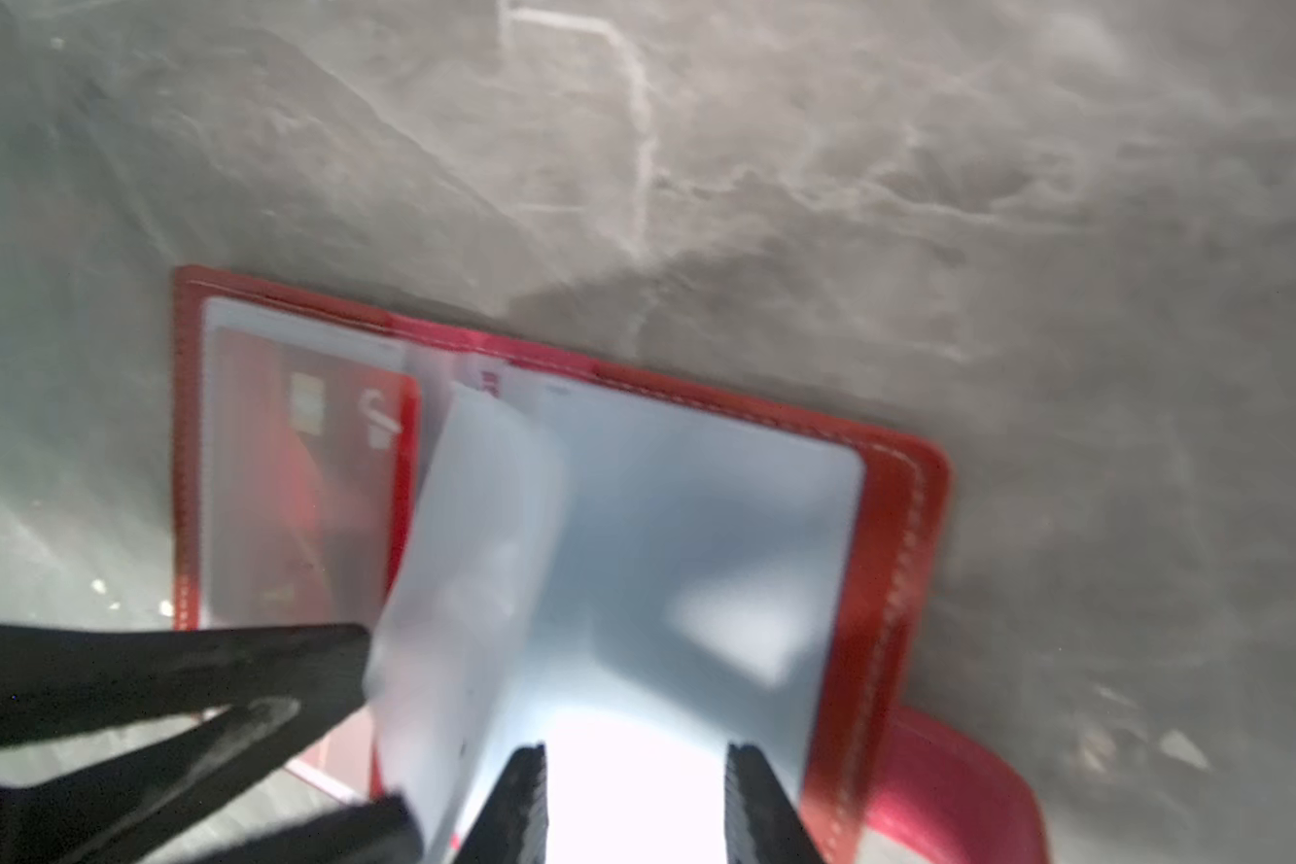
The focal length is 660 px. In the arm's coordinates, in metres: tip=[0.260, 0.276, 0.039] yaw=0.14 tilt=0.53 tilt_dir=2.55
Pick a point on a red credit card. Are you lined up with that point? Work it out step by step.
Red credit card: pixel (301, 468)
Going straight down, the gripper lands at: (674, 696)
Offset right in the picture ≈ -0.084 m
Offset up in the picture ≈ 0.032 m
Picture right, in the arm's axes = (cos(yaw), sin(yaw)) = (cos(0.14), sin(0.14)) = (0.990, 0.140)
Picture up, in the arm's axes = (-sin(yaw), cos(yaw)) = (-0.140, 0.990)
Move = offset right × picture right + offset up × picture up = -0.084 × (0.990, 0.140) + 0.032 × (-0.140, 0.990) = (-0.088, 0.020) m
Target = tip + move = (0.260, 0.276) + (-0.088, 0.020) = (0.172, 0.296) m
Distance to move = √((-0.088)² + 0.020²) = 0.090 m
Lined up (within 0.02 m)? 0.090 ≥ 0.02, so no
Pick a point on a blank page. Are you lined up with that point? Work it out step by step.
Blank page: pixel (703, 529)
Going straight down, the gripper lands at: (674, 696)
Offset right in the picture ≈ 0.005 m
Offset up in the picture ≈ 0.029 m
Picture right, in the arm's axes = (cos(yaw), sin(yaw)) = (cos(0.14), sin(0.14)) = (0.990, 0.140)
Picture up, in the arm's axes = (-sin(yaw), cos(yaw)) = (-0.140, 0.990)
Move = offset right × picture right + offset up × picture up = 0.005 × (0.990, 0.140) + 0.029 × (-0.140, 0.990) = (0.001, 0.029) m
Target = tip + move = (0.260, 0.276) + (0.001, 0.029) = (0.261, 0.305) m
Distance to move = √(0.001² + 0.029²) = 0.029 m
Lined up (within 0.02 m)? 0.029 ≥ 0.02, so no
